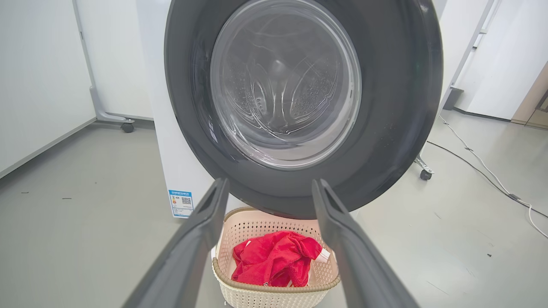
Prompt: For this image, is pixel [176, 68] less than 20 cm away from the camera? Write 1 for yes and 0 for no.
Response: 0

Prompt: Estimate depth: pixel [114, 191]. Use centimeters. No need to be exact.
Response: Somewhere near 66 cm.

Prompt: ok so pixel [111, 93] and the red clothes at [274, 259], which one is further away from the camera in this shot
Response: Pixel [111, 93], it's more distant.

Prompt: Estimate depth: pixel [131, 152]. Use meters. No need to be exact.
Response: Around 0.85 m.

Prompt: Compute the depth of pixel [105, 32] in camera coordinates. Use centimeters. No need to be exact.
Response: Looks like 80 cm.

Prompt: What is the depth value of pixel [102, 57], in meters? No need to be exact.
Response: Somewhere near 0.85 m.

